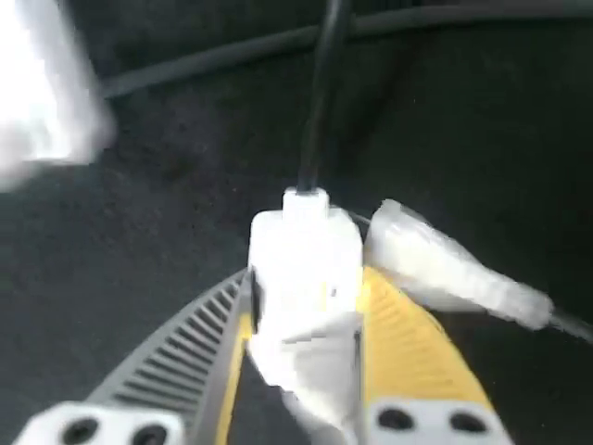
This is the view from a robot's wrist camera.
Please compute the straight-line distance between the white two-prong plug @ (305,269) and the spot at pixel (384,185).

Around 3.6 cm.

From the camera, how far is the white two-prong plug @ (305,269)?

Around 10.8 cm.

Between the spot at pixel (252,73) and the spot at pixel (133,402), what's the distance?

Around 8.1 cm.

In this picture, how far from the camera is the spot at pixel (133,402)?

Around 7.7 cm.

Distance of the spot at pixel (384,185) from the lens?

Around 12.3 cm.

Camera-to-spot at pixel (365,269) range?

Around 11.8 cm.

